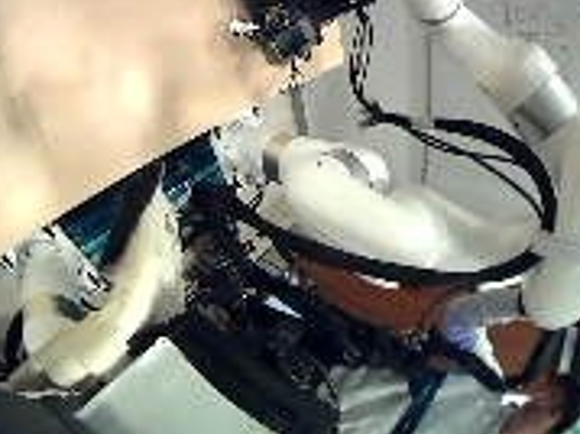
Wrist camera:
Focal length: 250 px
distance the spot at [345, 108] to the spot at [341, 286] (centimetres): 105.7
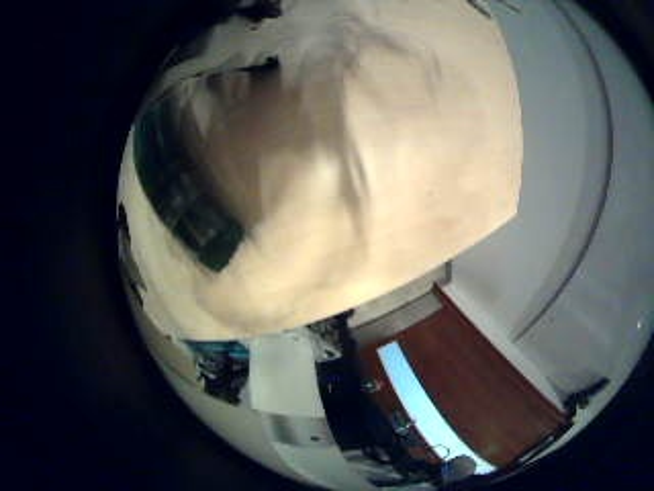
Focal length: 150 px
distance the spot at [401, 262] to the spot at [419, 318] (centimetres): 135.0
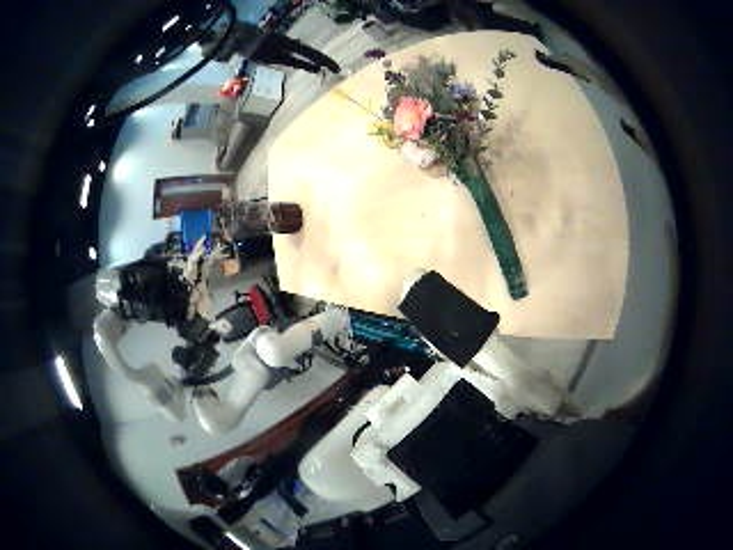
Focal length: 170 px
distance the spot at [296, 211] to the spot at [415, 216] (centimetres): 43.9
